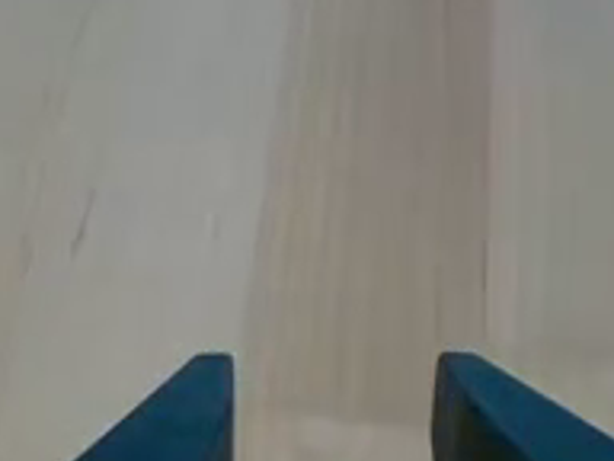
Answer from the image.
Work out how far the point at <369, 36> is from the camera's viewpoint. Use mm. 243 mm.
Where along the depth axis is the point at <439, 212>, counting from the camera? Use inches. 8.6 in.
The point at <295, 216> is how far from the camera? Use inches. 8.6 in.
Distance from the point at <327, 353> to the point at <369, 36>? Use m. 0.080 m.
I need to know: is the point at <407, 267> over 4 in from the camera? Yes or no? Yes.
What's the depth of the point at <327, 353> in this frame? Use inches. 8.0 in.
